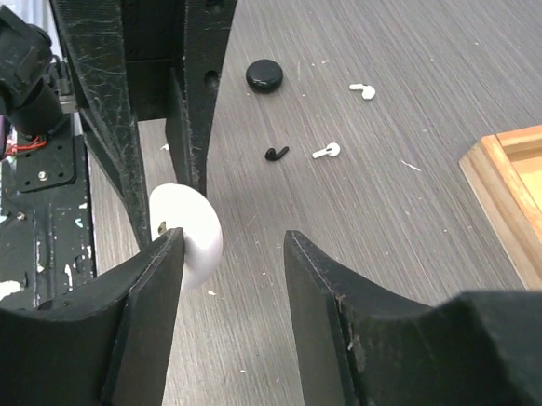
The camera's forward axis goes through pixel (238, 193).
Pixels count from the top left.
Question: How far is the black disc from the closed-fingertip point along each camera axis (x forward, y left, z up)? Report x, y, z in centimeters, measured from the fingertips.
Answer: (32.2, -3.7, 17.3)

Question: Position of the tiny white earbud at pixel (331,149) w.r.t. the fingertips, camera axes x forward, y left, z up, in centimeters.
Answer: (28.1, -11.2, 6.9)

